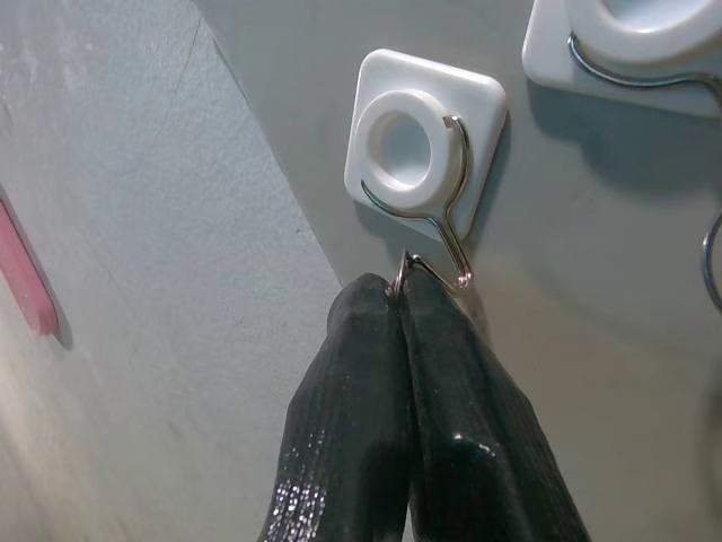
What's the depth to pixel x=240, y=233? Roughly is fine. 7 in.
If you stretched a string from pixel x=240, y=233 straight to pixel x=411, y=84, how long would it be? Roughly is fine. 4 in.
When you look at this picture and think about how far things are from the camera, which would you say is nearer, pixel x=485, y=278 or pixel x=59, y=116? Pixel x=485, y=278.
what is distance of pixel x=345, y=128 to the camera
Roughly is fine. 5 in.
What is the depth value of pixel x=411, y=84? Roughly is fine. 4 in.
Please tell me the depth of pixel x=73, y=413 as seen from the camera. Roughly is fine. 21 in.
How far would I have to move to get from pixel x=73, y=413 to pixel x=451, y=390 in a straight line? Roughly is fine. 24 in.
